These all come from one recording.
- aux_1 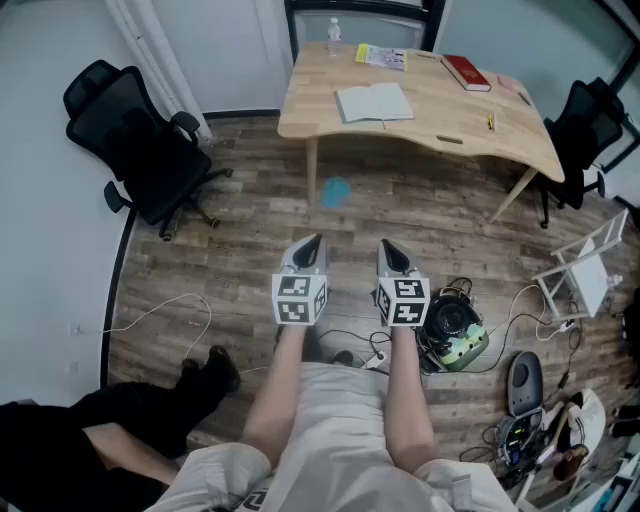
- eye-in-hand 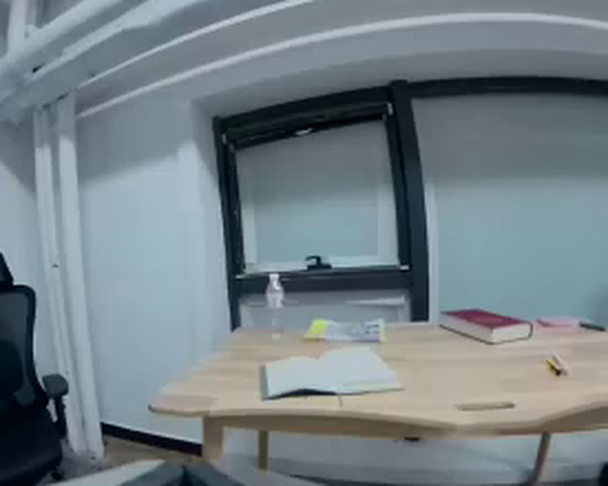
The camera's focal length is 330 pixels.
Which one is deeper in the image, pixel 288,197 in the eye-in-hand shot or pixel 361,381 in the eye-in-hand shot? Pixel 288,197 in the eye-in-hand shot
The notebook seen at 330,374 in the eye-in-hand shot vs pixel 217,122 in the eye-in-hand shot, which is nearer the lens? The notebook seen at 330,374 in the eye-in-hand shot
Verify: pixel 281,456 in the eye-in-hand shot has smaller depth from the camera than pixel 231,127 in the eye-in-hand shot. Yes
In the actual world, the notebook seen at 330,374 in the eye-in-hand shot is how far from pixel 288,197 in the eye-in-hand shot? Approximately 3.8 feet
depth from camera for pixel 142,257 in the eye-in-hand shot Approximately 5.0 feet
